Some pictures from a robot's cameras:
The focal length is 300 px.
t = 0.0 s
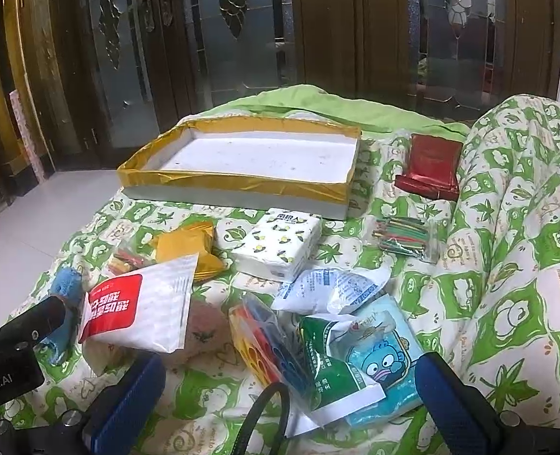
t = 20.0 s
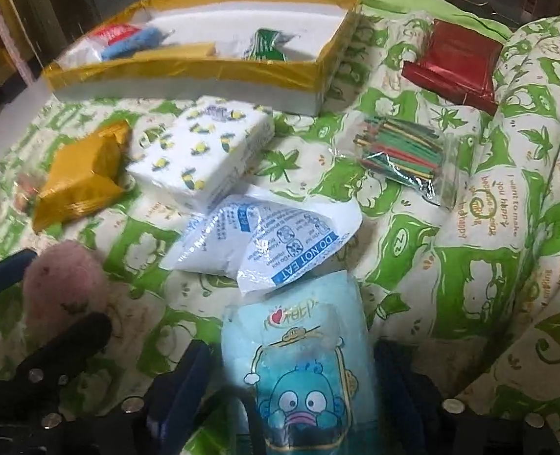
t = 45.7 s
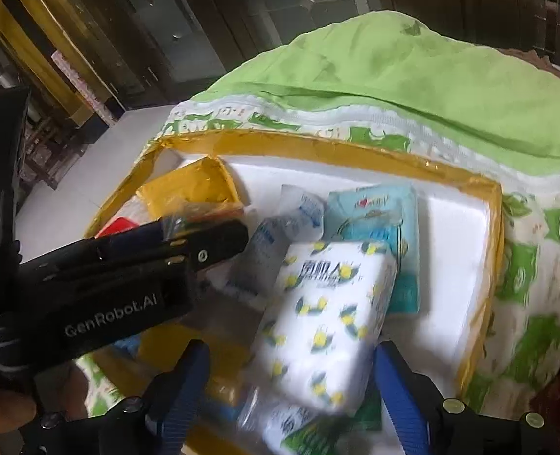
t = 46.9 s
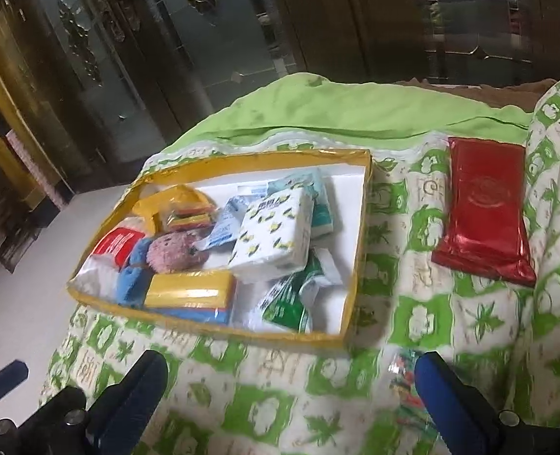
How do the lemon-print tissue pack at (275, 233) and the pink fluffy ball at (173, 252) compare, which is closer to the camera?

It's the lemon-print tissue pack.

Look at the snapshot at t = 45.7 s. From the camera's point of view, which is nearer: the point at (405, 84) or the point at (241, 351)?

The point at (241, 351) is the nearer one.

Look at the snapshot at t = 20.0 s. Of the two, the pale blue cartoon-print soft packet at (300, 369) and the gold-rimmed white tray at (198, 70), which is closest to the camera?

The closer one is the pale blue cartoon-print soft packet.

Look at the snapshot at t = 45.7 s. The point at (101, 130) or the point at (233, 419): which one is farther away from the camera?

The point at (101, 130) sits farther back.

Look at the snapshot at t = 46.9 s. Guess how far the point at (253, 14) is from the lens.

The depth is 83.7 cm.

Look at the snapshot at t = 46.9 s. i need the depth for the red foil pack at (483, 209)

Approximately 19.6 cm.

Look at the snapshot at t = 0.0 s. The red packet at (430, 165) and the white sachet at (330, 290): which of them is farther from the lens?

The red packet lies farther out.

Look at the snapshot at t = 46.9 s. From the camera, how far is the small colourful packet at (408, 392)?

Roughly 14.5 cm.

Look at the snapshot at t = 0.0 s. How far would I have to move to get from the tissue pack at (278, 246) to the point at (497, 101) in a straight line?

Best guess: 109.6 cm.

